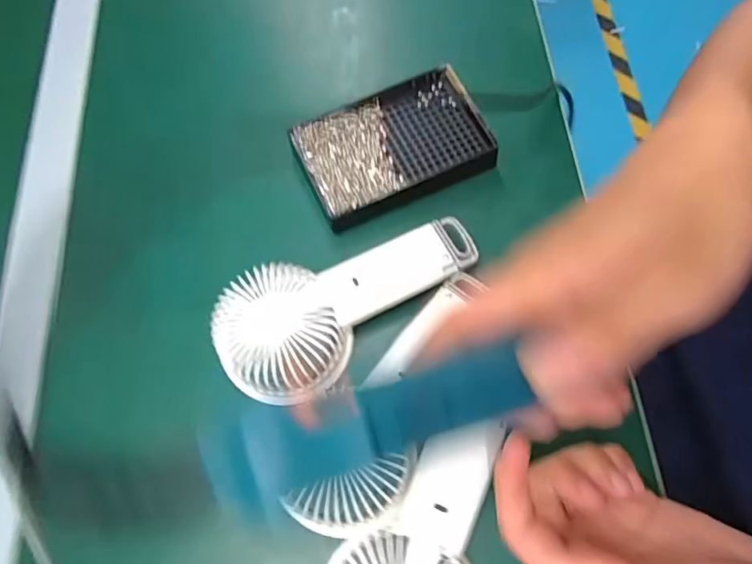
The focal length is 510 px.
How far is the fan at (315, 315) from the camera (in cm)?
33.4
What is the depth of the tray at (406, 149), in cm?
39.1
